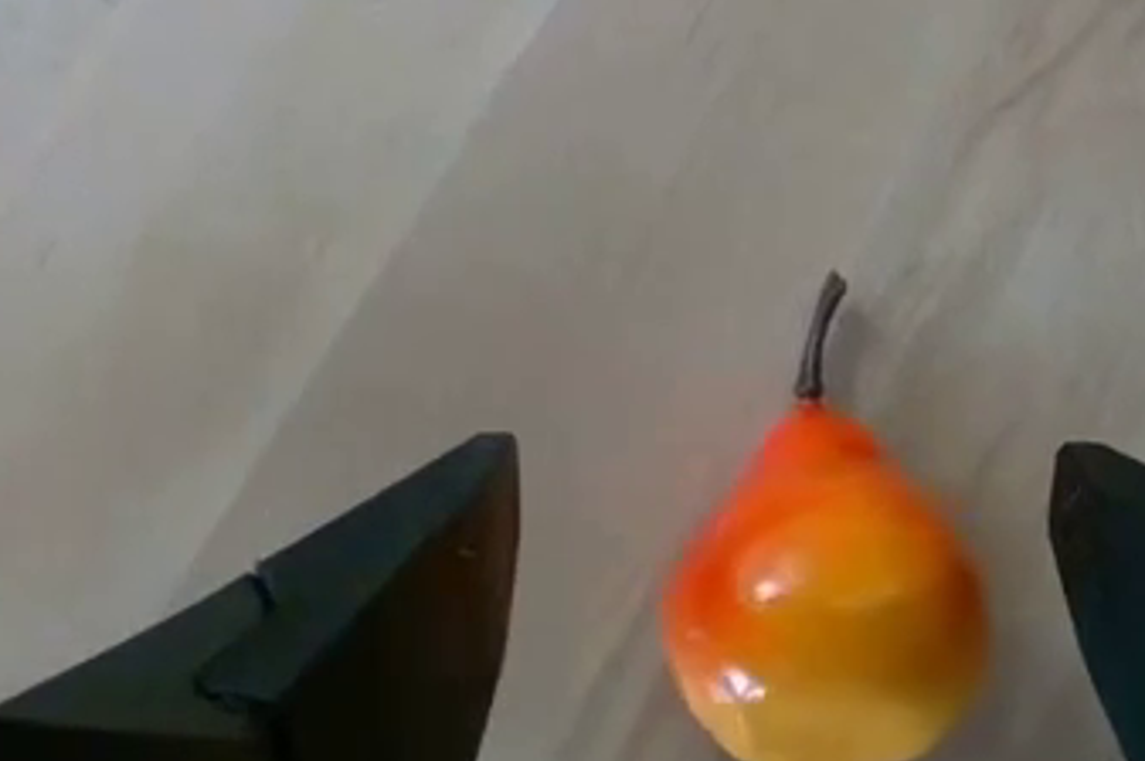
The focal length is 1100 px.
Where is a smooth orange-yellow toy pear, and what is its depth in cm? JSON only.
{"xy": [830, 599], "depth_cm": 10.0}
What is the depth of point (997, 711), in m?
0.12
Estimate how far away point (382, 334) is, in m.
0.13
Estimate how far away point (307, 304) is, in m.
0.13
